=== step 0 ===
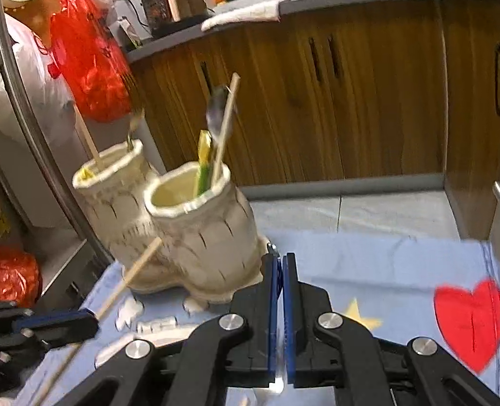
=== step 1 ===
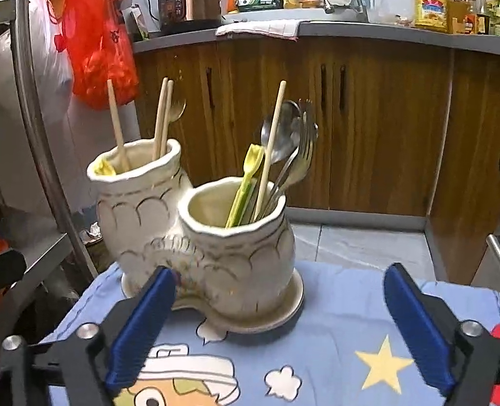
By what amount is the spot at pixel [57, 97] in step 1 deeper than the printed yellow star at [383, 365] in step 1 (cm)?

by 43.9 centimetres

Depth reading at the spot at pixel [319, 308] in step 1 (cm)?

Maybe 26.5 centimetres.

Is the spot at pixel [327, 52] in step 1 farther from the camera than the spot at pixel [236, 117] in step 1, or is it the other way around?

It would be the spot at pixel [236, 117] in step 1.

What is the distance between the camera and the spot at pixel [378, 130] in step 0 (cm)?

The camera is 97.6 centimetres from the spot at pixel [378, 130] in step 0.

